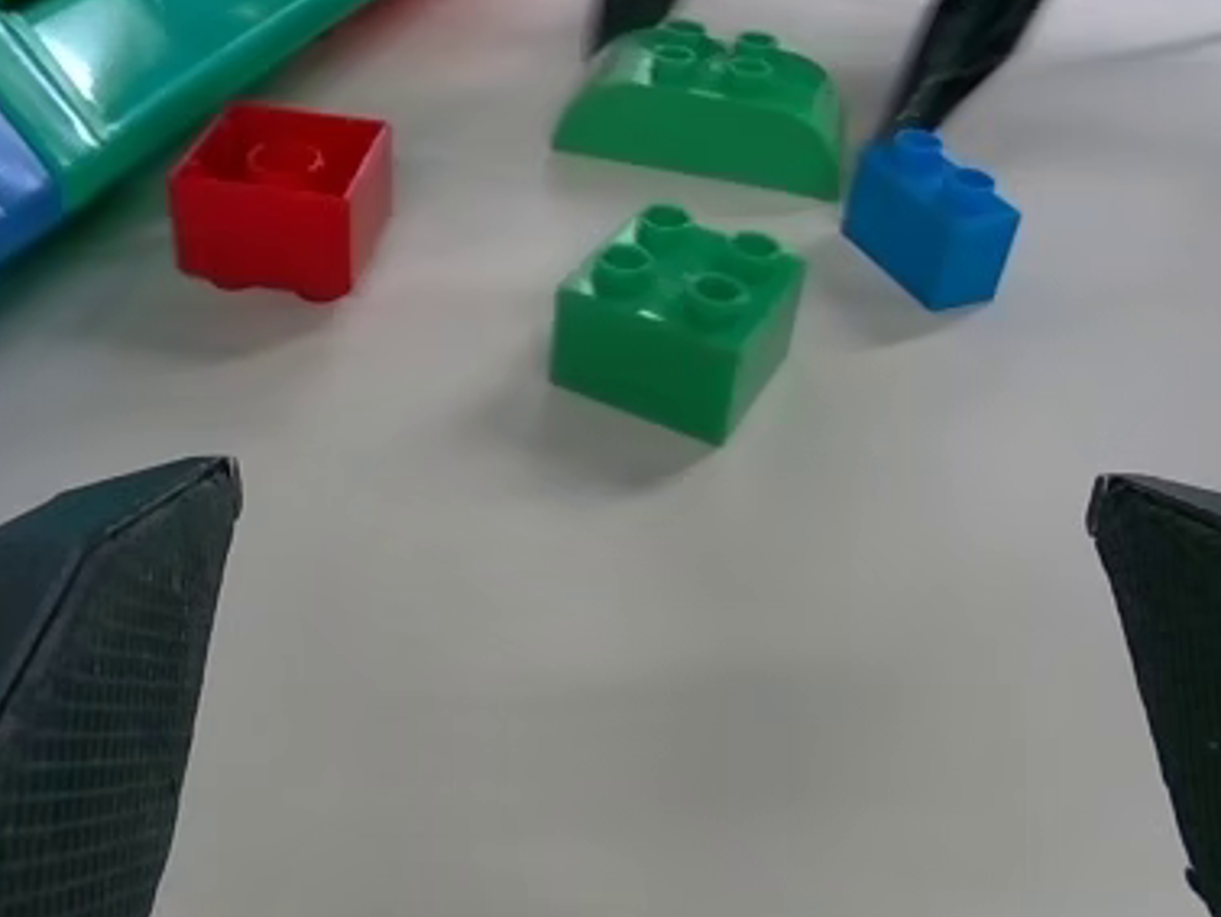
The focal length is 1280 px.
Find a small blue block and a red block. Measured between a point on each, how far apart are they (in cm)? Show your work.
Small blue block: at (927, 215), depth ≈ 24.0 cm
Red block: at (280, 199), depth ≈ 21.7 cm
Gap in the image plane ≈ 11.7 cm
Depth gap = 24.0 − 21.7 = 2.3 cm
Total distance = √(gap in the image plane² + depth gap²) = √(11.7² + 2.3²) = 11.9 cm
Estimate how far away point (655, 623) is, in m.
0.18
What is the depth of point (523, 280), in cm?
24.2
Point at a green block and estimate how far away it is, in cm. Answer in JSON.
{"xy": [678, 319], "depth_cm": 20.2}
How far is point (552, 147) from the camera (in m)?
0.29
